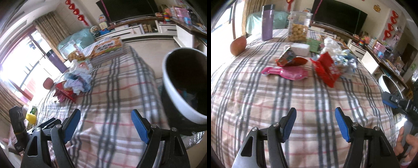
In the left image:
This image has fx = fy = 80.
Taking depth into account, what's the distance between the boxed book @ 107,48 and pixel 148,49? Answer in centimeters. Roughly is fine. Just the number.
108
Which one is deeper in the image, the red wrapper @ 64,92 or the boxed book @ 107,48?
boxed book
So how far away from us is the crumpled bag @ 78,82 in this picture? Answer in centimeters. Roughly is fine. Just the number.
20
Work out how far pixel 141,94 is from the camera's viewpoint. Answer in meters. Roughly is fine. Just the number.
0.13
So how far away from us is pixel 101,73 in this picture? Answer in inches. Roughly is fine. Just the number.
10
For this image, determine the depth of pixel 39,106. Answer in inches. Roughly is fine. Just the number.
16
